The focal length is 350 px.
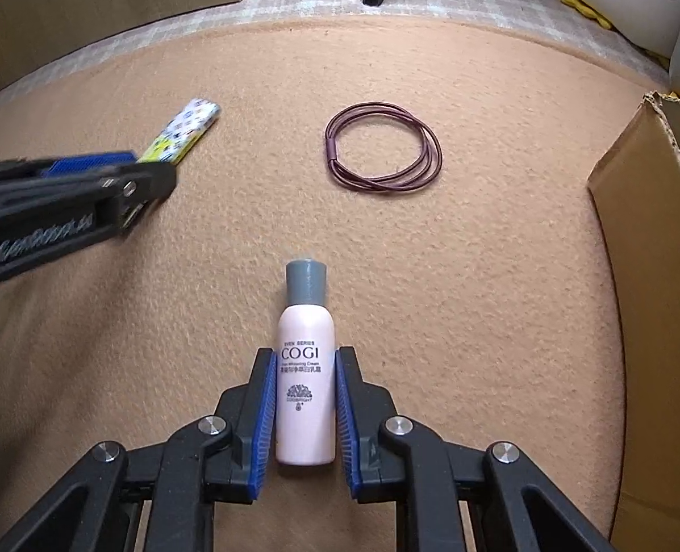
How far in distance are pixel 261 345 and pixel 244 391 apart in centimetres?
4.0

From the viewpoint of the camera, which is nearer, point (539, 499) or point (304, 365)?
point (539, 499)

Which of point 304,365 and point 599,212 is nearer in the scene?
point 304,365

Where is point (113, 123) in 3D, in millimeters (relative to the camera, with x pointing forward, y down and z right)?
(185, -104, -151)

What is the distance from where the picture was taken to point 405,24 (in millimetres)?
186

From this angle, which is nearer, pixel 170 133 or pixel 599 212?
pixel 599 212

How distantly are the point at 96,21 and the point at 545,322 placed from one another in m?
0.436

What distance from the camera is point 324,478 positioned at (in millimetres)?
116

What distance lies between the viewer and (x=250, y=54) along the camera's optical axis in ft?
0.617

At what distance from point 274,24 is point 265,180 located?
13.6 centimetres

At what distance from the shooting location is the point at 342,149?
0.158 m

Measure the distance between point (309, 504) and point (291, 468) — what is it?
17 millimetres

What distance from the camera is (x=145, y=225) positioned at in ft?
0.512

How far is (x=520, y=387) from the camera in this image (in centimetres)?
12.0

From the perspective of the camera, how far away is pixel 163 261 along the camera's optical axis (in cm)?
14.9

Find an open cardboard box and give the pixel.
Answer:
(660, 329)

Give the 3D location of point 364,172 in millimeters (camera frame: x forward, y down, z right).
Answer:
(153, -46, 12)

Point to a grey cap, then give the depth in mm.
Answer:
(307, 283), 121 mm

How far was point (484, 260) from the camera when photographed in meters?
0.136
